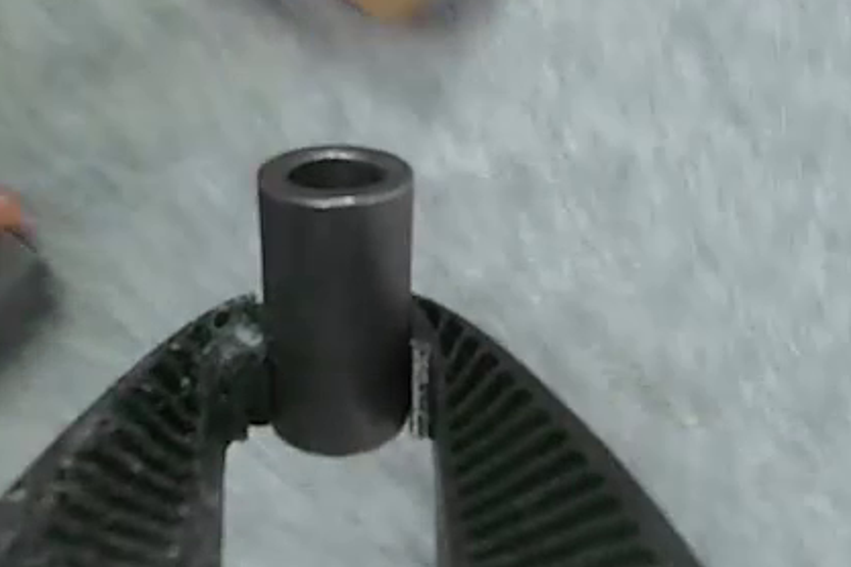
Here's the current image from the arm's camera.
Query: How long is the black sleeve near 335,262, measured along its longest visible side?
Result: 4.0cm
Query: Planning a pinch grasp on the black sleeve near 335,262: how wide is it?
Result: 1.9cm
